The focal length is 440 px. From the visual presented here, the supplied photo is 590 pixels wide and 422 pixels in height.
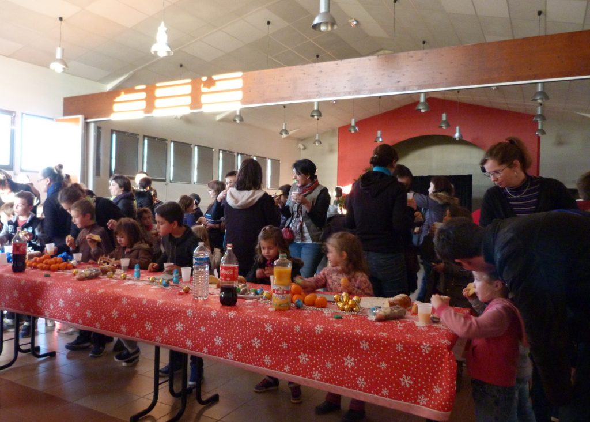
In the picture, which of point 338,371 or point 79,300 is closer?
point 338,371

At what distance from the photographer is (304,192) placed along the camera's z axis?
3.20 metres

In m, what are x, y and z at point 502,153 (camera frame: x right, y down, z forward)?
(0.94, -0.26, 1.99)

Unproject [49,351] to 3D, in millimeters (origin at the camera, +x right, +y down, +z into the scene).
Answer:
(-1875, 1073, 3363)

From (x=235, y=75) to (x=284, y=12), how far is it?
1.82 metres

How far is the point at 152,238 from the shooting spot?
3850mm

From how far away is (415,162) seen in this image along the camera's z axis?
45.3 feet

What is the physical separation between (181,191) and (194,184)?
0.47 meters

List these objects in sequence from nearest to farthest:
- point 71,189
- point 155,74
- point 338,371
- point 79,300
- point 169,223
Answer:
point 338,371, point 79,300, point 169,223, point 71,189, point 155,74

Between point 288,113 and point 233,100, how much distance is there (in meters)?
6.19

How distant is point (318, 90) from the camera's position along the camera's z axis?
5328 mm

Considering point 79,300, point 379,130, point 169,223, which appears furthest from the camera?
point 379,130

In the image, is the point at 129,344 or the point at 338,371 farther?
the point at 129,344

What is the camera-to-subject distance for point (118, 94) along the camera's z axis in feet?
21.9

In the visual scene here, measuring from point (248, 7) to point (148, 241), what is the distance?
15.0 feet

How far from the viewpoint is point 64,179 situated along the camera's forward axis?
166 inches

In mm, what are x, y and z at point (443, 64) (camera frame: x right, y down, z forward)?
(1584, -1566, 4695)

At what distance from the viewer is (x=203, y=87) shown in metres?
6.06

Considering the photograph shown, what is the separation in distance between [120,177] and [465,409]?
3579mm

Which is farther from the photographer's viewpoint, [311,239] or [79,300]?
[311,239]

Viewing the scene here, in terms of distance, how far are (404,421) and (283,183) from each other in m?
11.5

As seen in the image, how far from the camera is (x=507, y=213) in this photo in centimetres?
206

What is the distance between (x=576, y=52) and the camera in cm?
409
